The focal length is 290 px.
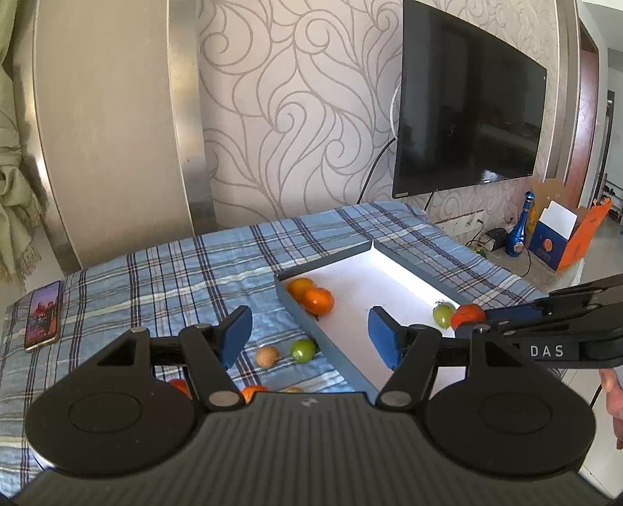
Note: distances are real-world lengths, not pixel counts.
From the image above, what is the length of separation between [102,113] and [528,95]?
4.498 feet

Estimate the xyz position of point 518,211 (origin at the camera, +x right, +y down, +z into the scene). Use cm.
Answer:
(117.0, -18.3, 132.4)

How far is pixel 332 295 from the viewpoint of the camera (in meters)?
0.396

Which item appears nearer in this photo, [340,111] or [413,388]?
[413,388]

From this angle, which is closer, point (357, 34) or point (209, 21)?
point (209, 21)

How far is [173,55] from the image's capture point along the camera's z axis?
1.299 ft

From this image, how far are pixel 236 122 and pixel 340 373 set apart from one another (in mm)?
520

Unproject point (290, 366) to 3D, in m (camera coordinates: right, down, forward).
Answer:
(-0.022, 0.135, 0.300)

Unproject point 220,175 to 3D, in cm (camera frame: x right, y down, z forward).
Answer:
(-19.9, -15.3, 61.1)

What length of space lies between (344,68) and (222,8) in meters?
0.319

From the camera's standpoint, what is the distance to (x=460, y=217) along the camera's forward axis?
41.67 inches

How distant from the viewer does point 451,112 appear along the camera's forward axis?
0.686 metres

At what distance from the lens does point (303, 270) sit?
40.5 cm

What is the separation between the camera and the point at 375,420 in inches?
2.06

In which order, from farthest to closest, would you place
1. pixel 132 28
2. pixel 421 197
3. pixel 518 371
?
1. pixel 421 197
2. pixel 132 28
3. pixel 518 371

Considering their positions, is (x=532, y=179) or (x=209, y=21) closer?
(x=209, y=21)

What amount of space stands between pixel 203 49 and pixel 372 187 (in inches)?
22.37

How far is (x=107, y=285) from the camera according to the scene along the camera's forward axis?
396 millimetres

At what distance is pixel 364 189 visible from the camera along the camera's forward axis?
0.734 meters

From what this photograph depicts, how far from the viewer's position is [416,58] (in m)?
0.561

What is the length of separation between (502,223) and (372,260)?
4.000 ft

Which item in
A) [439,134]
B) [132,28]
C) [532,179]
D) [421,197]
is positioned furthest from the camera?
[532,179]

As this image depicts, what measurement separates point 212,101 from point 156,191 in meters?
0.217
